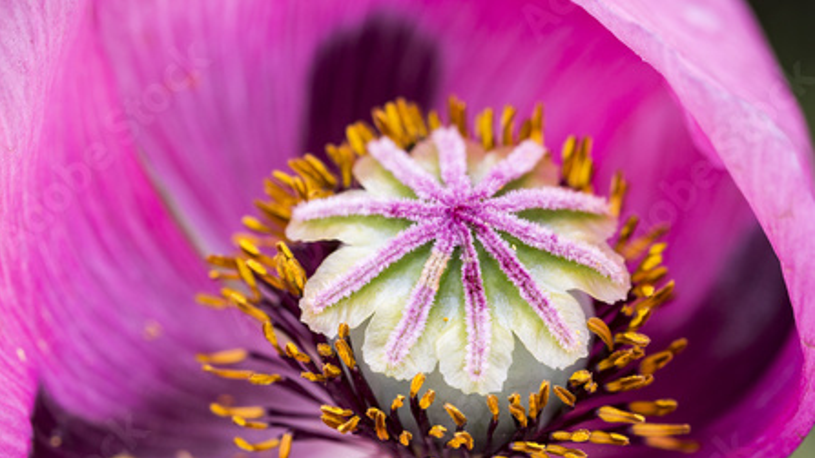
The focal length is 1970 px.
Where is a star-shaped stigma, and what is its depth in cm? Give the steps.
Pixel: (458, 258)
Edges: (287, 236), (626, 272)
Apparent span = sqrt((626 - 287)^2 + (272 - 236)^2) = 341 px
Physical span ≈ 1.8 cm
Depth = focal length * physical span / apparent span = 1970 * 1.8 / 341 = 10.4 cm
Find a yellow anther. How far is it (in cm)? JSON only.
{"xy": [659, 429], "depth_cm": 10.4}
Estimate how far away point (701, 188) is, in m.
0.11
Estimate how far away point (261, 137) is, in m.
0.12
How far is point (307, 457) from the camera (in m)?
0.11
